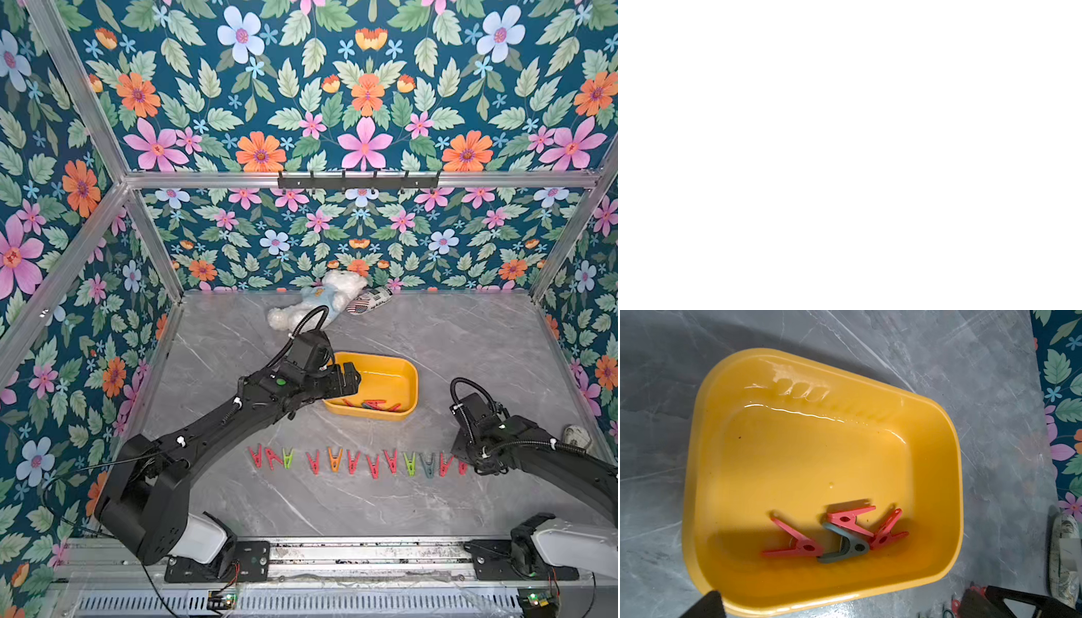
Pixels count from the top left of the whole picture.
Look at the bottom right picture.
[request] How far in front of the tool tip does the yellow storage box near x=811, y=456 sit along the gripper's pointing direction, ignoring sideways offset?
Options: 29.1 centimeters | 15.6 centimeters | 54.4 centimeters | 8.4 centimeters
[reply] 15.6 centimeters
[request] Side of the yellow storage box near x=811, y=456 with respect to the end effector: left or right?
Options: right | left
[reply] left
